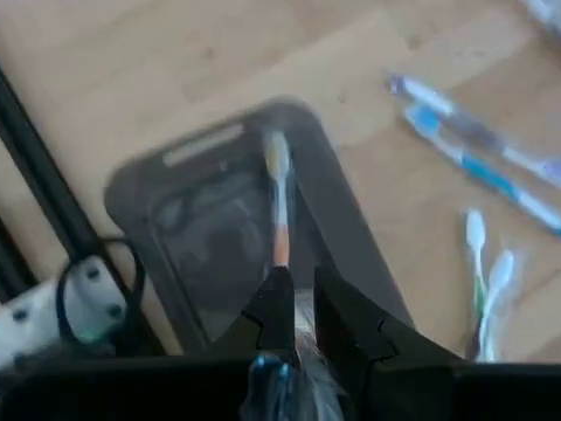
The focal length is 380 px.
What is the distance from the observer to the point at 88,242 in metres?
0.260

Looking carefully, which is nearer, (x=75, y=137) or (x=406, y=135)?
(x=75, y=137)

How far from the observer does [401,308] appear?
0.311 meters

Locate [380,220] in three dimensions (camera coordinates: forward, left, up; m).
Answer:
(0.315, -0.082, -0.008)

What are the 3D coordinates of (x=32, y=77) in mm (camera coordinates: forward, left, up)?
(283, 191, 102)

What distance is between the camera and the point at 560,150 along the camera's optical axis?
343 mm

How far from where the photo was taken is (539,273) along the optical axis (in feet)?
1.090

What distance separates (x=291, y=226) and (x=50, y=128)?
0.199m

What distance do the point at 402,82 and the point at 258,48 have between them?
0.411 ft

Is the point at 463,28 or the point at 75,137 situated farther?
the point at 463,28

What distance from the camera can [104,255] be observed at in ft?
0.841

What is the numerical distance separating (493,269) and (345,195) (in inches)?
5.69

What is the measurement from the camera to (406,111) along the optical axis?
12.79 inches

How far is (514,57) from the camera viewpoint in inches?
13.53

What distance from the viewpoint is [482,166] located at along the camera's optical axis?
0.330 metres

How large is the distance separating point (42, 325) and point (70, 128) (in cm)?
14.7

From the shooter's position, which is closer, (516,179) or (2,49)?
(2,49)

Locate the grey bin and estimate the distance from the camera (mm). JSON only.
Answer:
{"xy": [198, 253], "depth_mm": 280}
